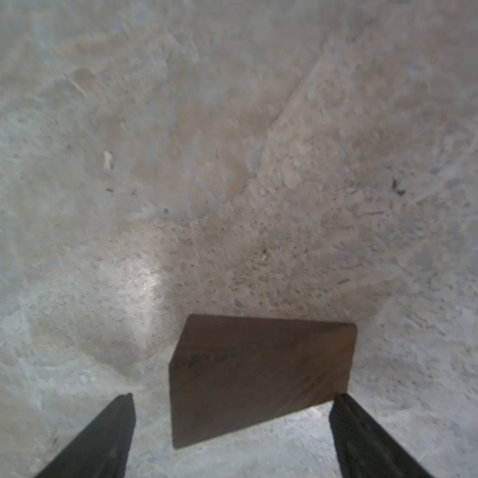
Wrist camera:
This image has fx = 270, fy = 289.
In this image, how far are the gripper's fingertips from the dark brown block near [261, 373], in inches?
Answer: 0.9 in
